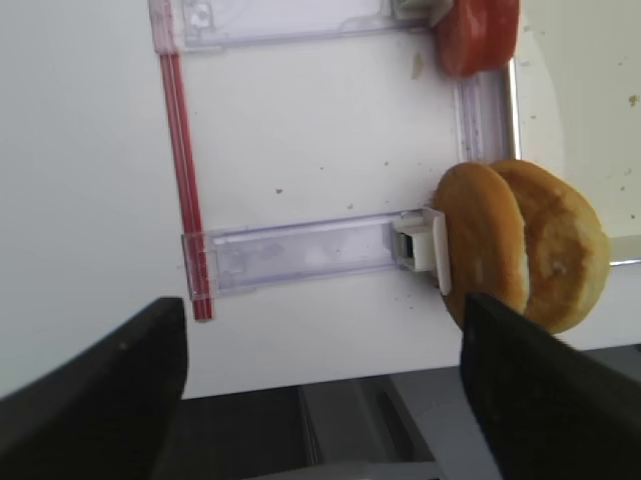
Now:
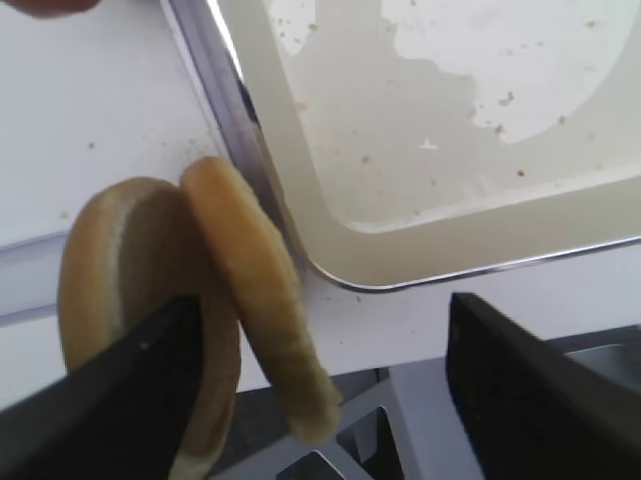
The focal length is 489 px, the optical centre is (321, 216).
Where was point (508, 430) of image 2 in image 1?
on the gripper
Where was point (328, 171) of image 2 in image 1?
hidden
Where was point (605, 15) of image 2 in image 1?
out of view
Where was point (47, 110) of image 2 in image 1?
[369, 138]
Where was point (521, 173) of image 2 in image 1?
[633, 216]
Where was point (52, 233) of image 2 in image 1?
[338, 218]
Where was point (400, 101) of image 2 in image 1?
[572, 163]
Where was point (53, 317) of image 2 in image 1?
[309, 284]
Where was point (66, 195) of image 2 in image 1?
[358, 193]
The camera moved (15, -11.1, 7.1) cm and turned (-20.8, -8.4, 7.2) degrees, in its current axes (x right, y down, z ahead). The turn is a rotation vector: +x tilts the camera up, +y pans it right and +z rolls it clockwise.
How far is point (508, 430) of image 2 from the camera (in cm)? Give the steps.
In image 1: it moves with the camera, so can't triangulate
Depth ≈ 8.6 cm
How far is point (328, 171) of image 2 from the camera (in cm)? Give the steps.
In image 1: hidden, so can't triangulate
Depth ≈ 17.6 cm
